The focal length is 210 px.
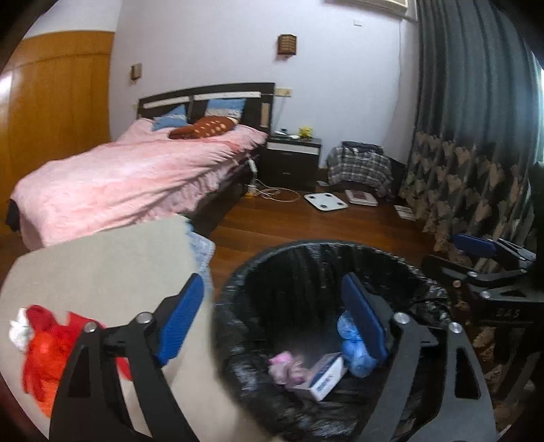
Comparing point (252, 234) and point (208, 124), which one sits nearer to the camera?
point (252, 234)

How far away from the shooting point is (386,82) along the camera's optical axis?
5.028 feet

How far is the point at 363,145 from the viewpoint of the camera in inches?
71.16

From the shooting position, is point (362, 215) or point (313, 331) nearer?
point (313, 331)

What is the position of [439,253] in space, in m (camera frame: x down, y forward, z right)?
(0.214, 1.111, 1.167)

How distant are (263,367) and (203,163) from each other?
1.07 meters

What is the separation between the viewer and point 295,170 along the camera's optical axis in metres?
1.85

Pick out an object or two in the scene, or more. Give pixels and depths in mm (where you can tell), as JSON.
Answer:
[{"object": "red cloth", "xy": [48, 347]}, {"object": "knotted blue plastic bag", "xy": [354, 354], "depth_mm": 274}, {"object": "black bag", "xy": [306, 248], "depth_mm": 363}, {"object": "pink cloth", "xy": [284, 367], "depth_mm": 297}, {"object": "white wad", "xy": [19, 332]}, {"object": "beige table", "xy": [102, 265], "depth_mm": 288}]

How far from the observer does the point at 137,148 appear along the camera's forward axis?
1210mm

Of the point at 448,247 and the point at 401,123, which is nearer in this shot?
the point at 448,247

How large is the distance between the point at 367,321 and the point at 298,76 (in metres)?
2.26

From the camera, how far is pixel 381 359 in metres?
0.06

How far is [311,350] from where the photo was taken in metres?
0.34

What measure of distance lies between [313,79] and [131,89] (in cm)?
258.2

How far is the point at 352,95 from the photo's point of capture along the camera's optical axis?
5.581 ft

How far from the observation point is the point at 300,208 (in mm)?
1630

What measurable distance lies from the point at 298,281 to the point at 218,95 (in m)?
2.25

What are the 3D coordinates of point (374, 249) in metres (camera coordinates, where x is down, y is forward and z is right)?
(0.048, 0.353, 0.186)
